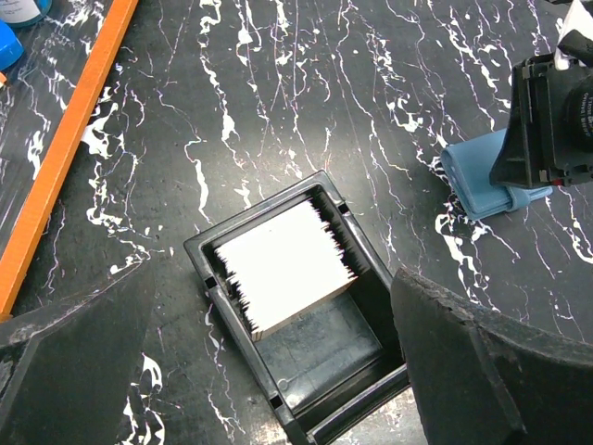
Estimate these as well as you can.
The range from the camera to the surface at [368, 333] is 35.8 cm.
The actual distance between the surface at [162, 81] and the surface at [371, 22] is close to 24.3 cm.
The distance from the surface at [368, 333] to the surface at [170, 208] is 21.0 cm.
